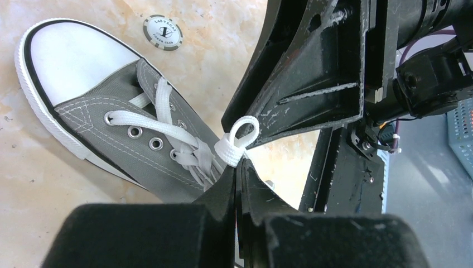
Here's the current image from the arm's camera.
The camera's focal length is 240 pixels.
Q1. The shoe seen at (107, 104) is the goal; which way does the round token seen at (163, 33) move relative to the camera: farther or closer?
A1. closer

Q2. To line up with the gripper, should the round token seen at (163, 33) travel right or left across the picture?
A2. right

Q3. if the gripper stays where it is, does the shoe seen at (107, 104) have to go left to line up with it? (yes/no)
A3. no

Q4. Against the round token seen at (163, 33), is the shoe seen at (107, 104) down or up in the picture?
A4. down

